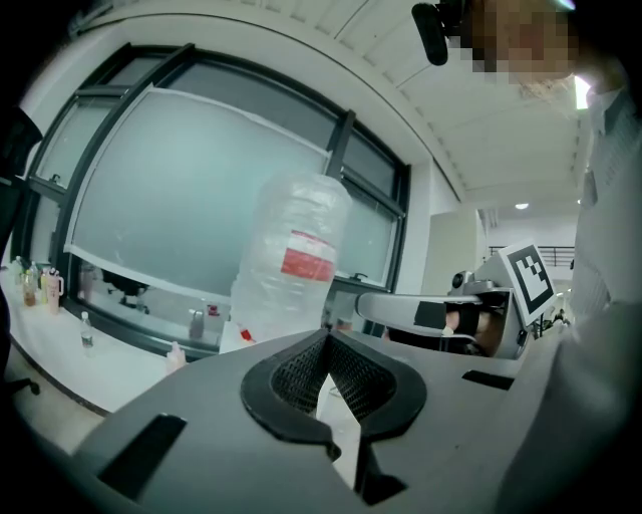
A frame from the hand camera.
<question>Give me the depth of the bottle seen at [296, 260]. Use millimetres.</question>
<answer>The bottle seen at [296, 260] sits about 320 millimetres away.</answer>
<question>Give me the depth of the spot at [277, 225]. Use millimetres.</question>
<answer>The spot at [277, 225] sits about 316 millimetres away.</answer>
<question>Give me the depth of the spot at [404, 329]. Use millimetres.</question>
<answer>The spot at [404, 329] sits about 100 millimetres away.</answer>
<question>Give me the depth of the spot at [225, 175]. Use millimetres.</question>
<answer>The spot at [225, 175] sits about 734 millimetres away.</answer>
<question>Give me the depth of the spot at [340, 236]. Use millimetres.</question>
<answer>The spot at [340, 236] sits about 416 millimetres away.</answer>
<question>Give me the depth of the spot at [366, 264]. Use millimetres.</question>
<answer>The spot at [366, 264] sits about 1271 millimetres away.</answer>
